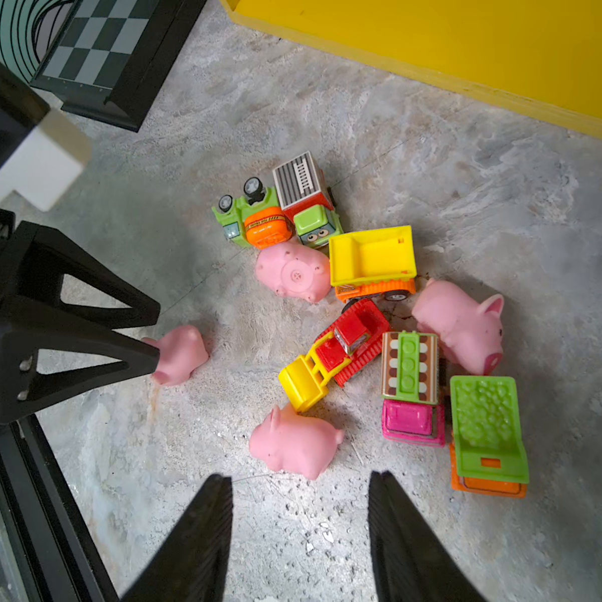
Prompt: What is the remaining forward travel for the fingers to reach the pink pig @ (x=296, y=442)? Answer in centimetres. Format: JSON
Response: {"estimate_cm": 5.7}

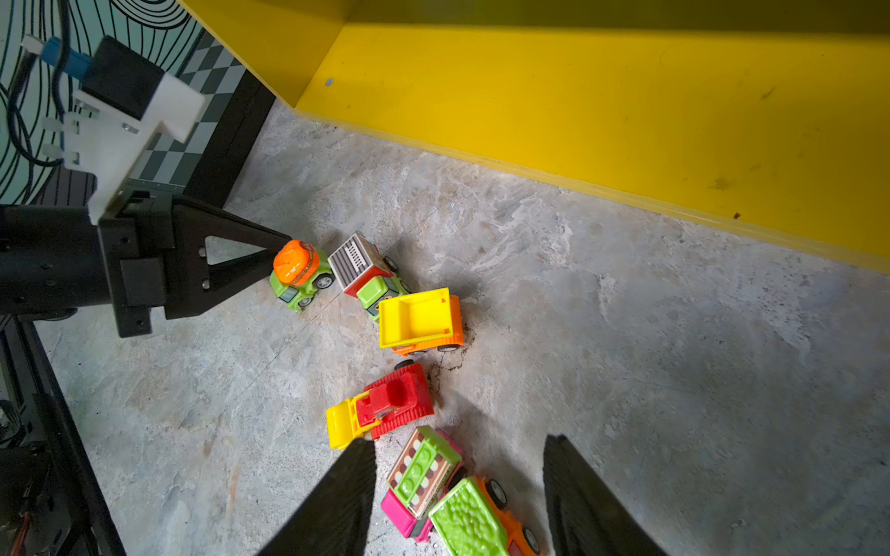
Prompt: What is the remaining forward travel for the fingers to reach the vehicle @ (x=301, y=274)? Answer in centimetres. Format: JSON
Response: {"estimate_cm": 13.8}

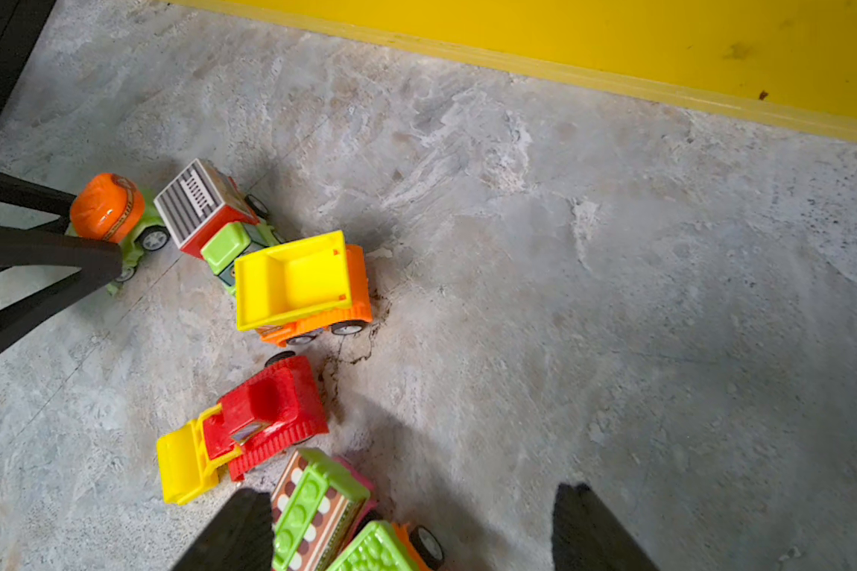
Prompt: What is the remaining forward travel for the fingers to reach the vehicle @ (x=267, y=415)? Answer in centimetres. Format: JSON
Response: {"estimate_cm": 6.1}

